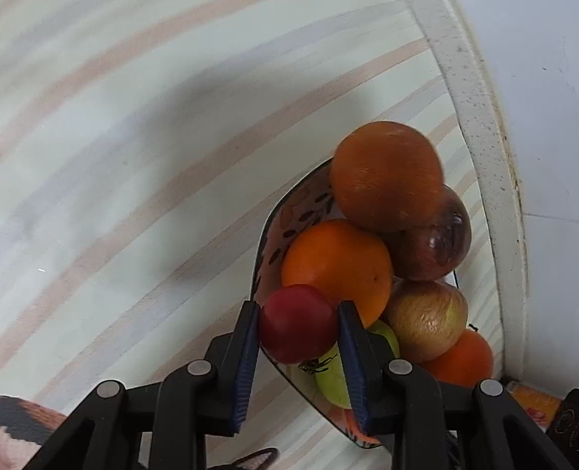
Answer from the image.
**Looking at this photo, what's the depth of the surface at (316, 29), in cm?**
17.3cm

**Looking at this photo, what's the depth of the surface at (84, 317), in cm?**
13.5cm

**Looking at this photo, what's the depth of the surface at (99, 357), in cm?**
14.0cm

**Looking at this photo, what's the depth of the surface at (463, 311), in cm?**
18.6cm

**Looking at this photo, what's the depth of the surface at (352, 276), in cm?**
14.3cm

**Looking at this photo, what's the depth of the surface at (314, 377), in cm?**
17.9cm

